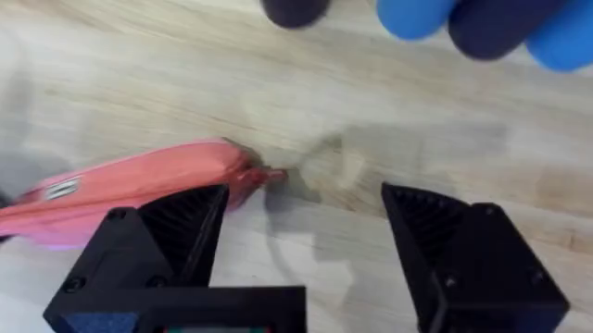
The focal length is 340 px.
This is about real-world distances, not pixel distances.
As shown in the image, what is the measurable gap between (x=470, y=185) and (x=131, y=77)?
0.378 metres

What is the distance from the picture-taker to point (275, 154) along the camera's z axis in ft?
1.181

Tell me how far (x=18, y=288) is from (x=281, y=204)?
31.5cm

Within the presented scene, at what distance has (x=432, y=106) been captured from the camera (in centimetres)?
34.6

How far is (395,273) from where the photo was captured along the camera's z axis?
348mm

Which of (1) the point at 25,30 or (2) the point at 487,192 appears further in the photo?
(1) the point at 25,30

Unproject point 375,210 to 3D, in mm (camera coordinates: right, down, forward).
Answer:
(78, 51, 350)

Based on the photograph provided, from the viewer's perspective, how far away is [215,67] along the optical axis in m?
0.365

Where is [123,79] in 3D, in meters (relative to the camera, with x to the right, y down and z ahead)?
(-0.195, -0.092, 0.375)

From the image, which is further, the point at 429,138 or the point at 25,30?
the point at 25,30

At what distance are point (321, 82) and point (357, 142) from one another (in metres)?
0.073

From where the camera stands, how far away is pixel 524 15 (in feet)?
0.881

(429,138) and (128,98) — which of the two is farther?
(128,98)

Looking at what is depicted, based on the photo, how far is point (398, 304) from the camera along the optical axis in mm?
348

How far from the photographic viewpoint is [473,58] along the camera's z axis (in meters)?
0.343

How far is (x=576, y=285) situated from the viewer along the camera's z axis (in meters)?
0.333

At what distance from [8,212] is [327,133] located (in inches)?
11.74

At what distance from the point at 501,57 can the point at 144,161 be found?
14.42 inches

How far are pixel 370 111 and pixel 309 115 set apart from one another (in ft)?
0.208

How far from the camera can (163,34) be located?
370 millimetres

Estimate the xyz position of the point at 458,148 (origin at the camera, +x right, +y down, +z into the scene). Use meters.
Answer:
(0.160, -0.013, 0.344)
